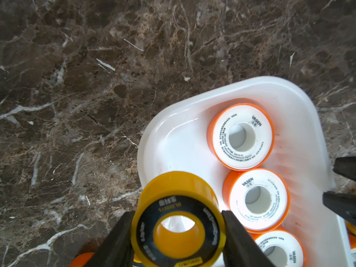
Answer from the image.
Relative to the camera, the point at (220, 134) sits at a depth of 7 inches.
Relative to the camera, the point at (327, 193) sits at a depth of 5 inches.
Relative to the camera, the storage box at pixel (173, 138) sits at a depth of 8 inches.
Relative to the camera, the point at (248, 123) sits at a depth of 7 inches.
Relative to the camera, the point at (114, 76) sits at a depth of 7 inches.
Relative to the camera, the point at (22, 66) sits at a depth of 7 inches.
